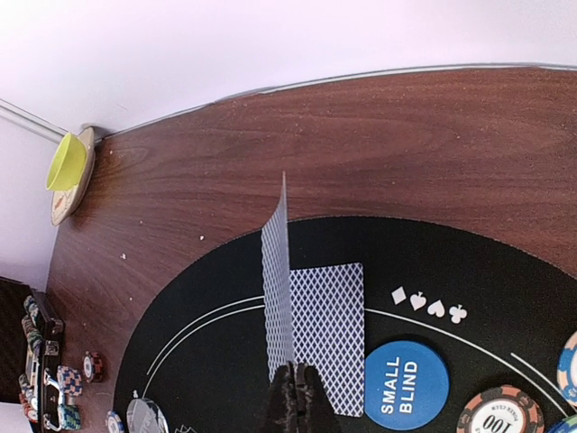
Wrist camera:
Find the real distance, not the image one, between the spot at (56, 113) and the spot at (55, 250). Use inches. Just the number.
10.7
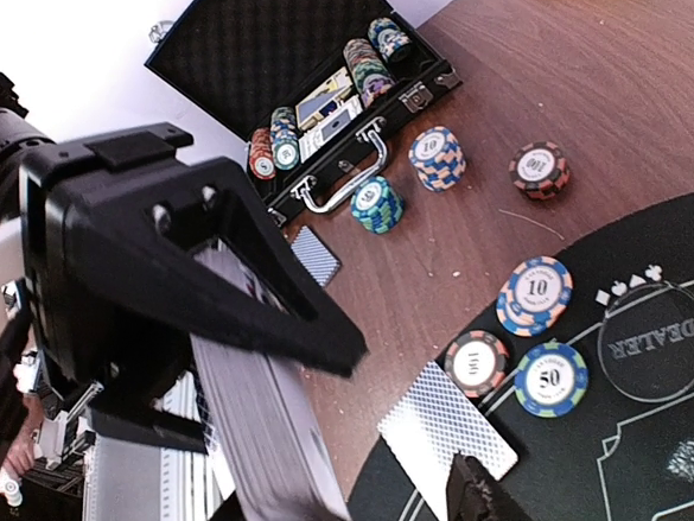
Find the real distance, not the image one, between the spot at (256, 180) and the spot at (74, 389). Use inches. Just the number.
17.4
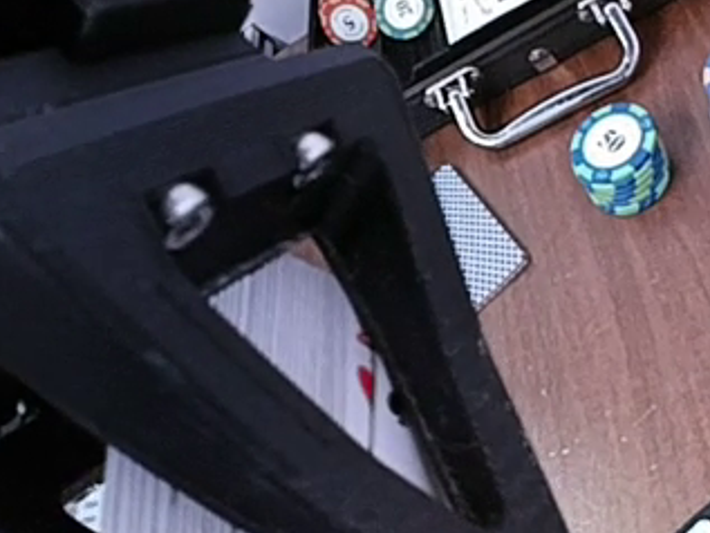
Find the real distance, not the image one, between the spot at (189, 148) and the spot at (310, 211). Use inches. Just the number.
1.0
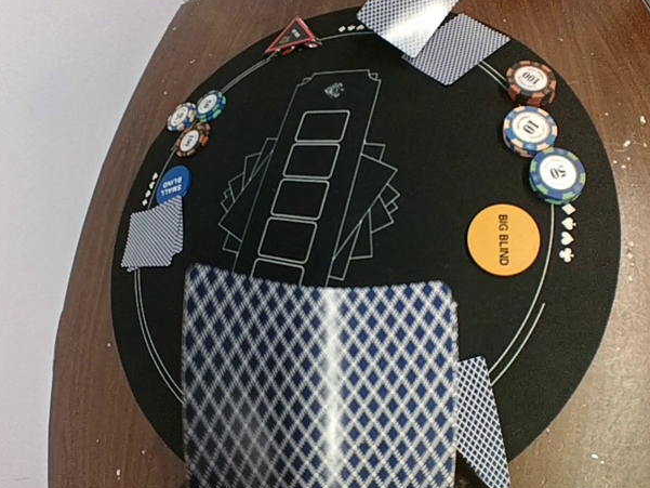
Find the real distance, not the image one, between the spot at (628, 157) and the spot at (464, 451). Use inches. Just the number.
9.3
